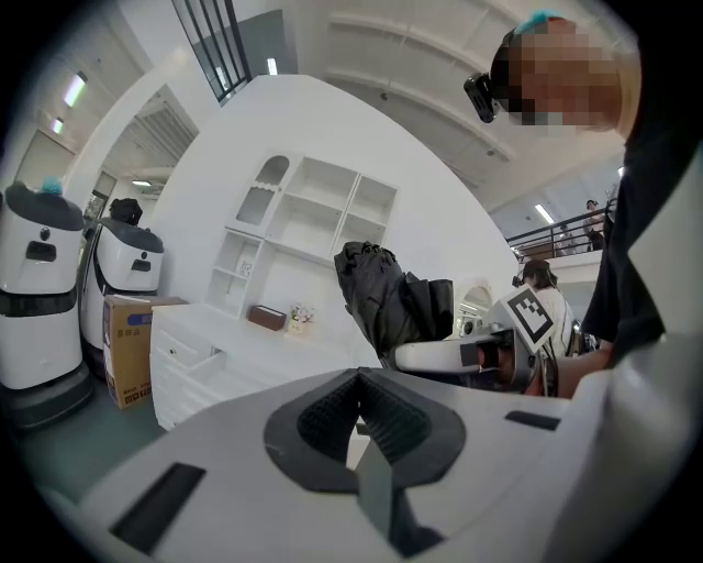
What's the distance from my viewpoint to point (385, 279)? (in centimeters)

17.4 centimeters

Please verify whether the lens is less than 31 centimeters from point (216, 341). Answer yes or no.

No

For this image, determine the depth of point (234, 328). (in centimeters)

72.7 centimeters

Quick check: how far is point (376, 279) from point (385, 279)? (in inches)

0.4 inches

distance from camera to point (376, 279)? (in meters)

0.174 meters

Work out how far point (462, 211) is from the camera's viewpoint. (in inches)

54.6 inches

